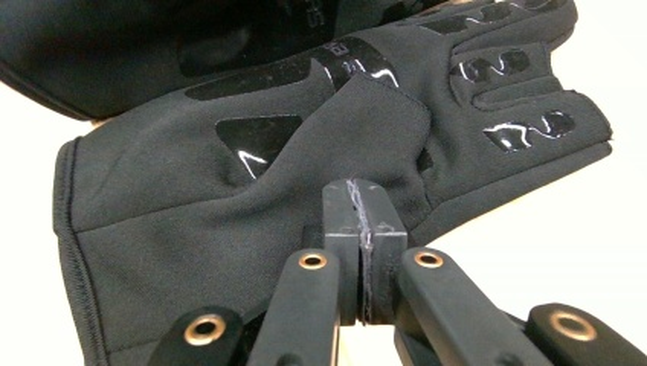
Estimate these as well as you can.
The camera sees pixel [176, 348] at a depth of 50mm.
